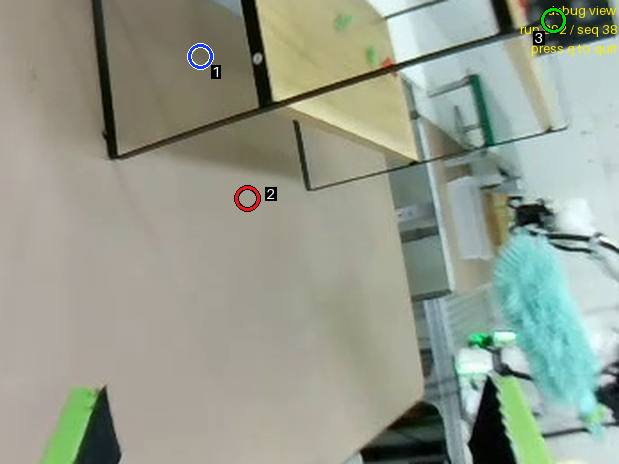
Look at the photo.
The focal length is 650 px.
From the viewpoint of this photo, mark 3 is 62.1 cm away.
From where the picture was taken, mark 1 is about 69.4 cm away.
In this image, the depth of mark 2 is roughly 72.9 cm.
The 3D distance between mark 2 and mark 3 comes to 39.2 cm.
